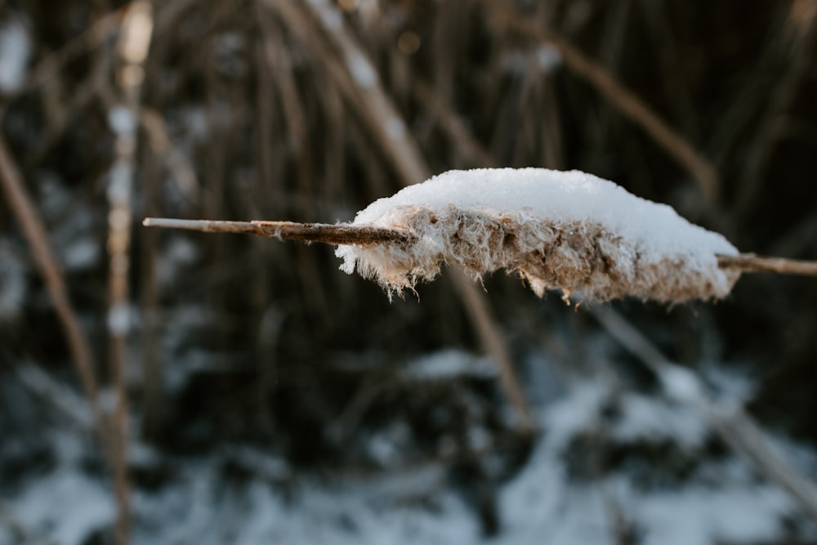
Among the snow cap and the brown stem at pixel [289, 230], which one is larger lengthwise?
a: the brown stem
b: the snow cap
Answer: b
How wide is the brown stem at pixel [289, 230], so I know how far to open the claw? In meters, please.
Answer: 0.006 m
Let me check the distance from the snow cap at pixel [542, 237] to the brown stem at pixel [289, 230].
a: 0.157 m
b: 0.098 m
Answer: b
